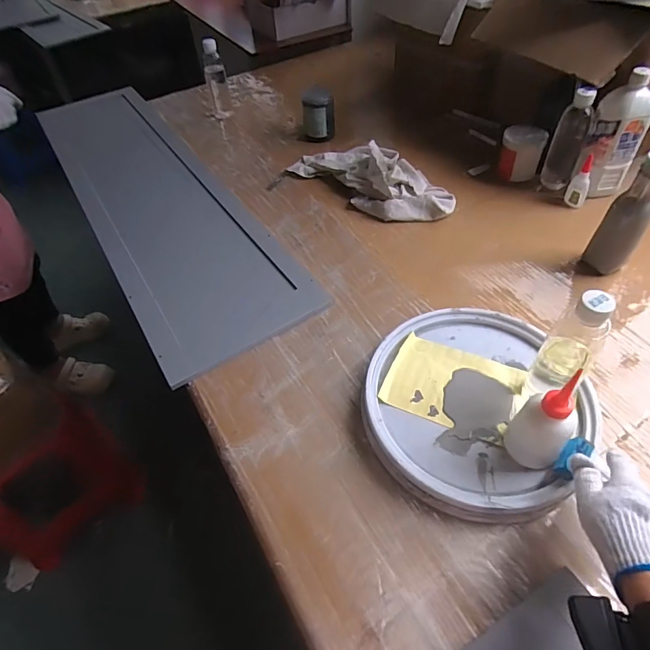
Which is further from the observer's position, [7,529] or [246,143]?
[7,529]

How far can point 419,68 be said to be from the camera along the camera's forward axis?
1.177 meters

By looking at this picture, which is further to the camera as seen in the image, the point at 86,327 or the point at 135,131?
the point at 86,327

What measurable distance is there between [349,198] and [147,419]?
125.3 centimetres

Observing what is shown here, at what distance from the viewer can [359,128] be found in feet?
5.877

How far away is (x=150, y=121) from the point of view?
1259 mm

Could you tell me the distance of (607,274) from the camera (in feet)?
2.462

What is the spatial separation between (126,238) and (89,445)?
0.655 metres

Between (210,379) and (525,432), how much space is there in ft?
1.445

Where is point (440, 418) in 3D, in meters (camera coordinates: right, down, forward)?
(0.154, 0.125, 0.575)

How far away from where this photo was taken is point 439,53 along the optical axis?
1127mm

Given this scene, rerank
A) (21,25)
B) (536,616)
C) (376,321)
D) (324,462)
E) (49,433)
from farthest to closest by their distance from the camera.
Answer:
1. (21,25)
2. (49,433)
3. (376,321)
4. (324,462)
5. (536,616)

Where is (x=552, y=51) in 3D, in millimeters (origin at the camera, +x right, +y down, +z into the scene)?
(441, -529, 832)

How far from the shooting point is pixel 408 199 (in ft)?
2.868

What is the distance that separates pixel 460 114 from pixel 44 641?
1962 mm

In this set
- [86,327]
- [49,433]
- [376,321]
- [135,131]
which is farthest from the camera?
[86,327]

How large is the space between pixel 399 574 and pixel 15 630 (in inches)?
56.38

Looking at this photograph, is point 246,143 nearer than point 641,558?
No

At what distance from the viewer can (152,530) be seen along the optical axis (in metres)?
1.425

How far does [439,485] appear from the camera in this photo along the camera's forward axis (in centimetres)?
50.7

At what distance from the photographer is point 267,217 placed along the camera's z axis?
92.3cm

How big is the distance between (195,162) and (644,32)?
0.968 meters

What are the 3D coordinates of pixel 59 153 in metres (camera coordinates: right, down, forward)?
(-0.693, -0.449, 1.123)
